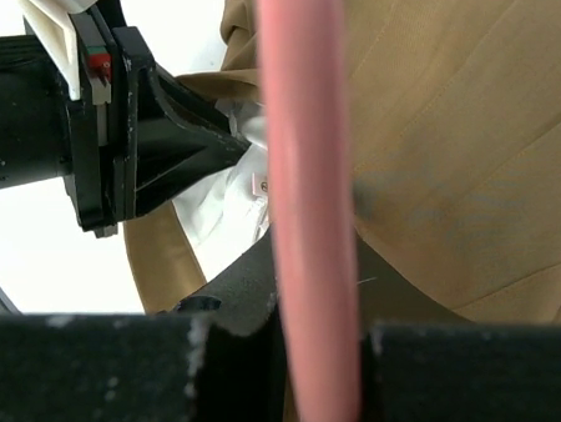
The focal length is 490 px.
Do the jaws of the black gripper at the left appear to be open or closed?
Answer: The jaws appear to be closed, or nearly so, at their tip.
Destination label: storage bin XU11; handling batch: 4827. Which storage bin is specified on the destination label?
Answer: The destination label specifies storage bin XU11.
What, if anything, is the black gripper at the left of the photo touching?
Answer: The tip of the black gripper appears to be touching white material beside the tan fabric.
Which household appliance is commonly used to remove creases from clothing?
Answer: A clothes iron
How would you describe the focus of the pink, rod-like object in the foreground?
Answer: Blurred and out of focus
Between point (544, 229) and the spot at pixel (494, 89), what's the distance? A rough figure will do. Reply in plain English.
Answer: The distance separating point (544, 229) and the spot at pixel (494, 89) is roughly 8 centimetres.
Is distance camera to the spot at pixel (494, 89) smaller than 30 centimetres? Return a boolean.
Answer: true
